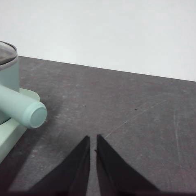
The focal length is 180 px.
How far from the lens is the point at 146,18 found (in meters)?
0.647

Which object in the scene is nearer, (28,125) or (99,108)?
(28,125)

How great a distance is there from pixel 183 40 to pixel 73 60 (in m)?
0.413

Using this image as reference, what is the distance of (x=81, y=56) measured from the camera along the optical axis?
2.398 feet

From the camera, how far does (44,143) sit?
1.058 ft

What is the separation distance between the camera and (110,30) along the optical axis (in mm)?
675

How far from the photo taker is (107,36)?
0.688m

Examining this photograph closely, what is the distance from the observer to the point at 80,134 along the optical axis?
13.96 inches

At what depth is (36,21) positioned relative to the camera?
688 millimetres

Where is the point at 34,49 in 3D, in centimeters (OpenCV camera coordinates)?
(-25.8, -19.7, 73.8)

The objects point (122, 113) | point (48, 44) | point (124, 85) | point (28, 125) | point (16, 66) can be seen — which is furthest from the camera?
point (48, 44)

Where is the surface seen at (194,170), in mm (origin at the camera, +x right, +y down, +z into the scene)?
(161, 120, 313)

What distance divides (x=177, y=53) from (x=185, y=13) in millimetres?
132

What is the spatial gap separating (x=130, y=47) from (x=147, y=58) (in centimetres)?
7.7

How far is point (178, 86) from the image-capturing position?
26.06 inches

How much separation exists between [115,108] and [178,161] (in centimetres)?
19.0

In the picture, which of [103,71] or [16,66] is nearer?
[16,66]
